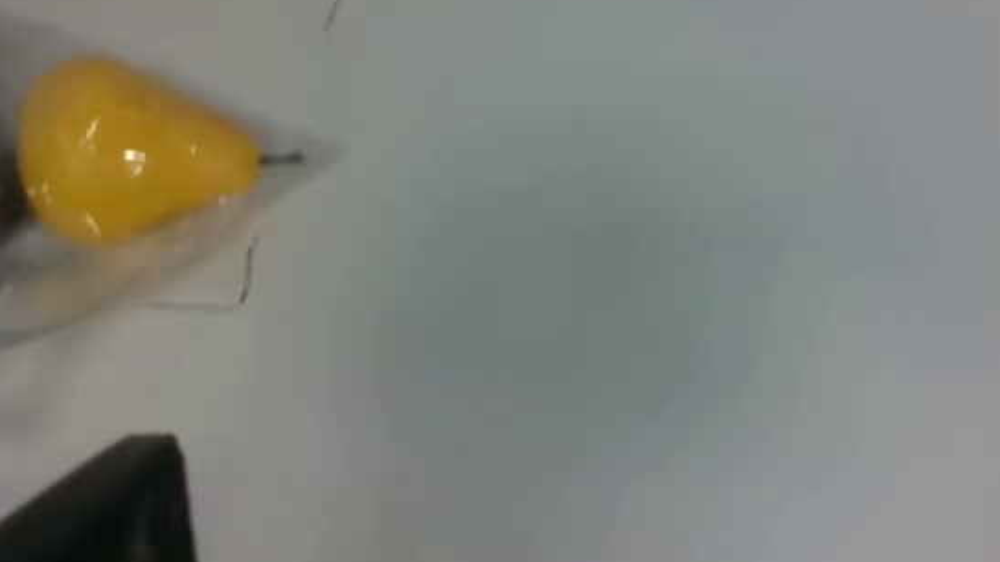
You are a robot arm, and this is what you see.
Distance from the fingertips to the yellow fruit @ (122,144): 381 mm.
